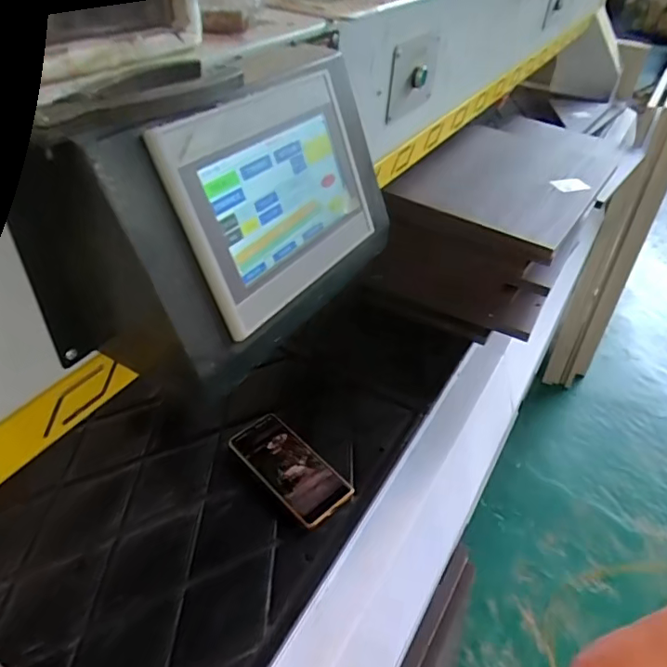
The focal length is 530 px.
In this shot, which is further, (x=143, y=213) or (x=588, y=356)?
(x=588, y=356)

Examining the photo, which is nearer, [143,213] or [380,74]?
[143,213]

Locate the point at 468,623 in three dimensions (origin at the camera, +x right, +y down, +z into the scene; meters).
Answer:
(0.344, 0.739, 1.350)

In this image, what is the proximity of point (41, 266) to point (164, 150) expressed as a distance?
11.3 cm

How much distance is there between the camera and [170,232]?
0.342 metres

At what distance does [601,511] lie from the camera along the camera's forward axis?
161.5 cm

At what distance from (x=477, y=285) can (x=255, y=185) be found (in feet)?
1.719

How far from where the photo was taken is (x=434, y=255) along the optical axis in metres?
0.831

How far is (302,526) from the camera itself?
0.612 m

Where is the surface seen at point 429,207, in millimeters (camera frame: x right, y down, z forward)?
(149, -195, 821)

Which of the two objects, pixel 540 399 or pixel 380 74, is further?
pixel 540 399

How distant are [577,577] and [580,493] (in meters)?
0.288

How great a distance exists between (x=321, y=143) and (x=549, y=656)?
1.402 metres

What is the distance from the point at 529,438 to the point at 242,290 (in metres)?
1.657

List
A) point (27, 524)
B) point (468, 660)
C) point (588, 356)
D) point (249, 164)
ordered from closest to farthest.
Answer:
1. point (249, 164)
2. point (27, 524)
3. point (468, 660)
4. point (588, 356)

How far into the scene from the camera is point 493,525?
5.131 ft

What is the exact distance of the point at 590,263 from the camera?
1.729 m

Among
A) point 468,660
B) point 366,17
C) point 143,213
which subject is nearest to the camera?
point 143,213

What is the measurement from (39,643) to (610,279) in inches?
77.95

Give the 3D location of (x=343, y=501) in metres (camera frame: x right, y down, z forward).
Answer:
(0.012, 0.202, 0.637)

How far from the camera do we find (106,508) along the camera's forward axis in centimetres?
62.8

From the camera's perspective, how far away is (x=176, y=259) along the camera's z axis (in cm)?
34.7

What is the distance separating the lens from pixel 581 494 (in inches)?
65.22
